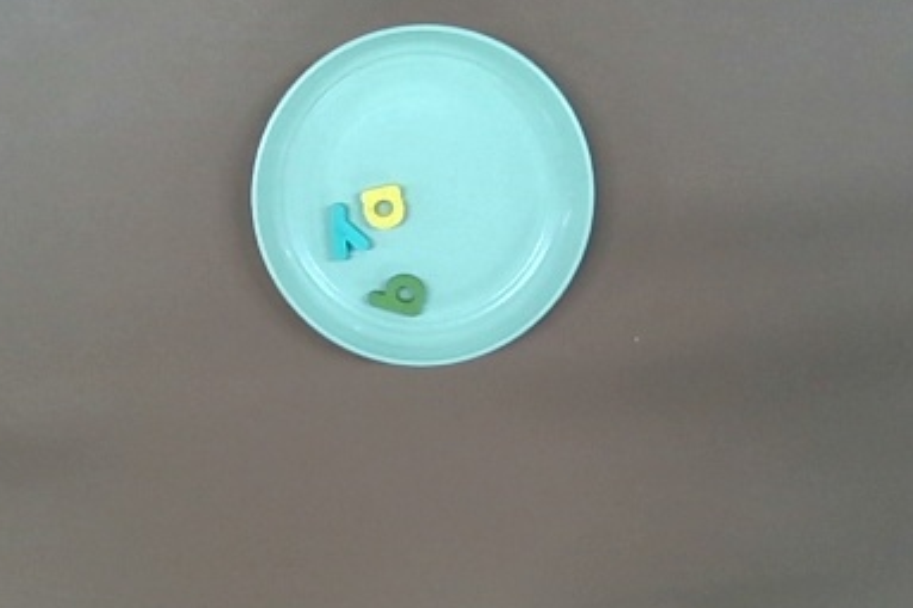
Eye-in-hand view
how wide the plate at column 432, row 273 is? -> ~19.8 centimeters
